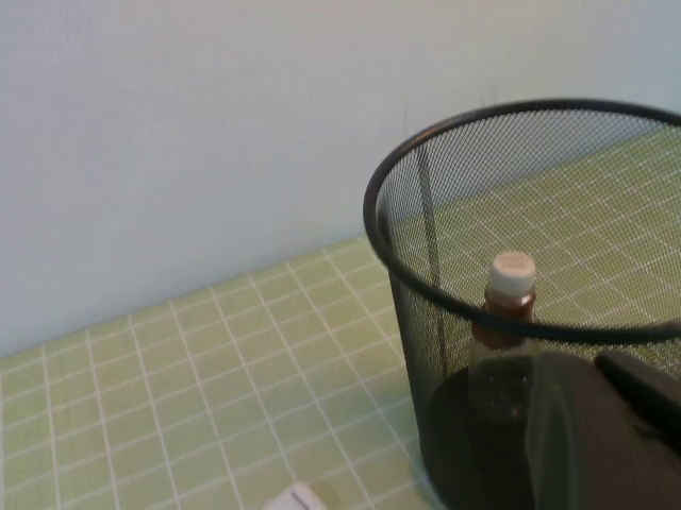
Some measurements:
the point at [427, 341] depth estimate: 39.8 cm
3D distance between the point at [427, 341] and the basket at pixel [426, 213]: 11.3 cm
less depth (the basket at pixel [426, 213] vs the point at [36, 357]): the basket at pixel [426, 213]
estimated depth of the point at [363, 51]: 67.1 cm
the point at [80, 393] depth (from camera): 66.6 cm
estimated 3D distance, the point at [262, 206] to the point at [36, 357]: 30.0 cm
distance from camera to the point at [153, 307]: 76.1 cm
